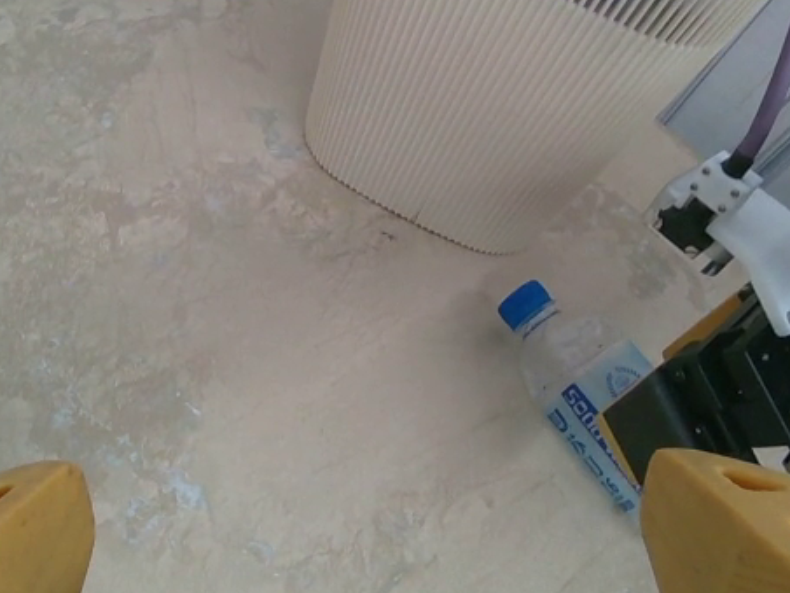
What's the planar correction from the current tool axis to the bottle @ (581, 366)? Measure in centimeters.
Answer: Right by 12.7 centimeters / down by 16.6 centimeters.
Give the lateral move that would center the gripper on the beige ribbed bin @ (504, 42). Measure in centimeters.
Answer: Right by 7.5 centimeters.
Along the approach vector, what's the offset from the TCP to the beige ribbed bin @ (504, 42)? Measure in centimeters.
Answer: Roughly 29.6 centimeters.
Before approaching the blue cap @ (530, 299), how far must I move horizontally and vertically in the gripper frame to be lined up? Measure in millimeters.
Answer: Right by 106 millimeters / down by 149 millimeters.
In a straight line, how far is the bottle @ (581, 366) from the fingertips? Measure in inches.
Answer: Roughly 12.8 inches.
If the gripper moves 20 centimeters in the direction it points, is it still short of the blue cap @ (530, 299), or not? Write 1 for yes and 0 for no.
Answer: 1
